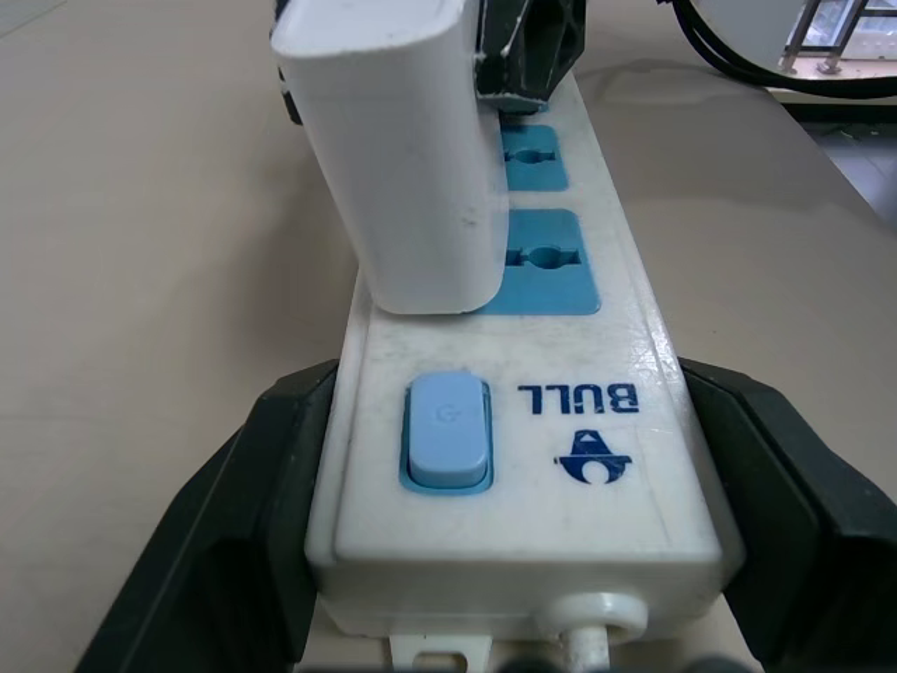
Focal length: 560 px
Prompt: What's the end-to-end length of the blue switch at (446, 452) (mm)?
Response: roughly 19 millimeters

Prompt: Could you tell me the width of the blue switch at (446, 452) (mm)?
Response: roughly 12 millimeters

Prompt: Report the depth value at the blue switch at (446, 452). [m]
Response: roughly 0.077 meters

